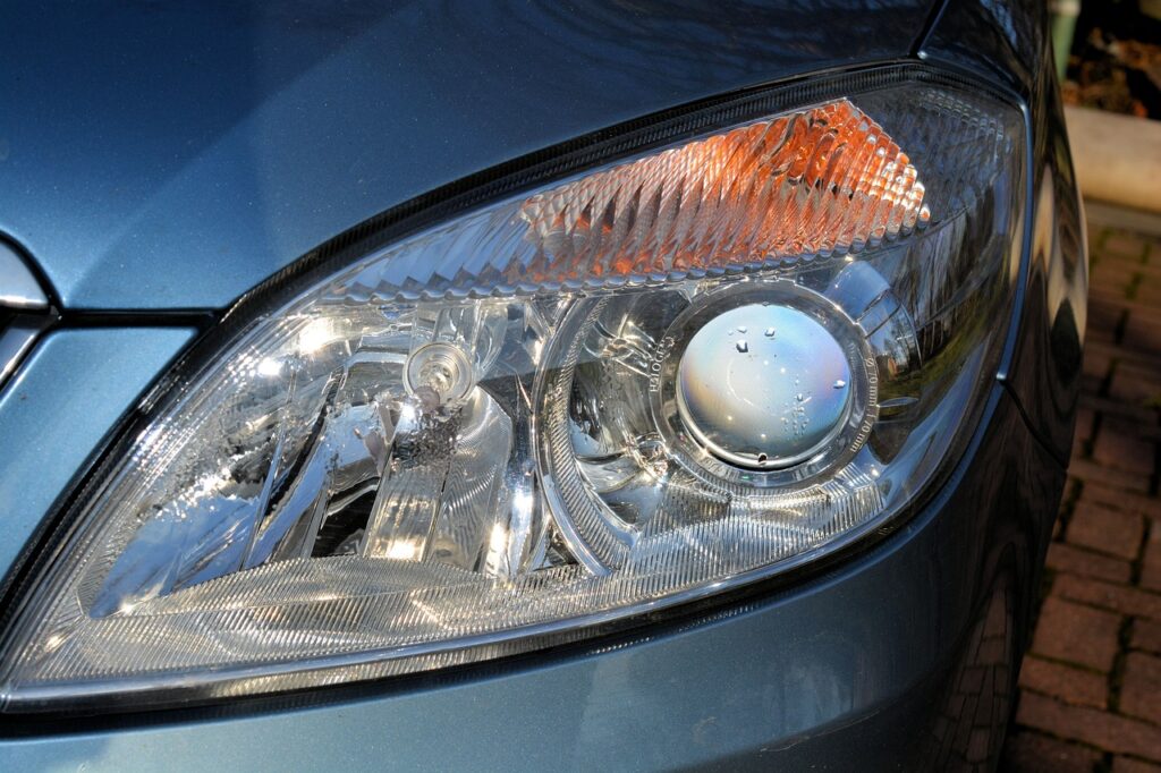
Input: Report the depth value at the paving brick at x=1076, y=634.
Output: 2.79 metres.
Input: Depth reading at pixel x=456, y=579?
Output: 1.43 metres.
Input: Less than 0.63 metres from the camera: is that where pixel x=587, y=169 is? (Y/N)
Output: N.
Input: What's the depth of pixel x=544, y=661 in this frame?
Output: 1.38 metres.
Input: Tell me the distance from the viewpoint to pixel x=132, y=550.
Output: 1.38 metres.
